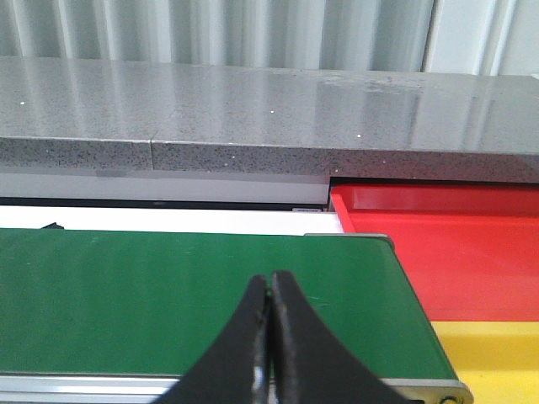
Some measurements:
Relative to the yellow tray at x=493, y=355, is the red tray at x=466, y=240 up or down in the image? Up
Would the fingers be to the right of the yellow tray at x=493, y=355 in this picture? No
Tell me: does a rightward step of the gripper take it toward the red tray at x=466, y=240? Yes
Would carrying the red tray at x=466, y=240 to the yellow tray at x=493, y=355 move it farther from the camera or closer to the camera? Closer
